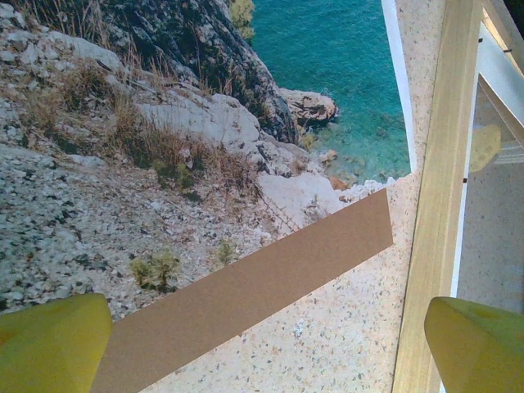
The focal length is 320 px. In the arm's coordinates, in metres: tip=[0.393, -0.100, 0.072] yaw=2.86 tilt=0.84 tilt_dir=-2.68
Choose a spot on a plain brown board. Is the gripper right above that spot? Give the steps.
Plain brown board: pixel (173, 331)
Spot straight below the gripper: (183, 280)
Error right in the picture ≈ -0.003 m
Error up in the picture ≈ -0.022 m
Picture right, in the arm's axes = (cos(yaw), sin(yaw)) = (cos(2.86), sin(2.86)) = (-0.961, 0.278)
Picture up, in the arm's axes = (-sin(yaw), cos(yaw)) = (-0.278, -0.961)
Move = error right * picture right + error up * picture up = -0.003 * (-0.961, 0.278) + (-0.022) * (-0.278, -0.961) = (0.009, 0.020) m
New position = tip + move = (0.393, -0.100) + (0.009, 0.020) = (0.402, -0.080) m
Distance to move = sqrt(0.009^2 + 0.020^2) = 0.022 m
Lined up (within 0.02 m)? 0.022 >= 0.02, so no
